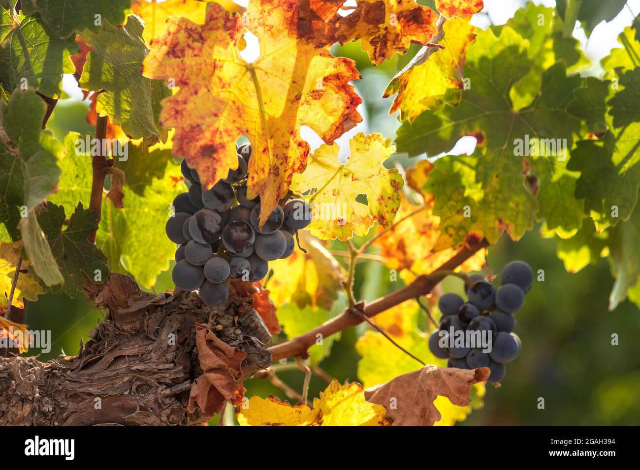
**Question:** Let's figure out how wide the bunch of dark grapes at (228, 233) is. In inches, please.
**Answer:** I'd put it at 2.6 inches.

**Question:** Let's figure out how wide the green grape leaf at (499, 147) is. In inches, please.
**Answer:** I'd put it at 4.6 inches.

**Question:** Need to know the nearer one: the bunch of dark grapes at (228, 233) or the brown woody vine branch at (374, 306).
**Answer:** It looks like the bunch of dark grapes is nearer.

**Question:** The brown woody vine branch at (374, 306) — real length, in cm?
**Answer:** close to 12.8 centimetres

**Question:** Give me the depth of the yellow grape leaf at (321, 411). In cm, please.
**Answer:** Roughly 43.4 centimetres.

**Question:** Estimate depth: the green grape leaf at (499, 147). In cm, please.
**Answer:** I'd say 50.2 centimetres.

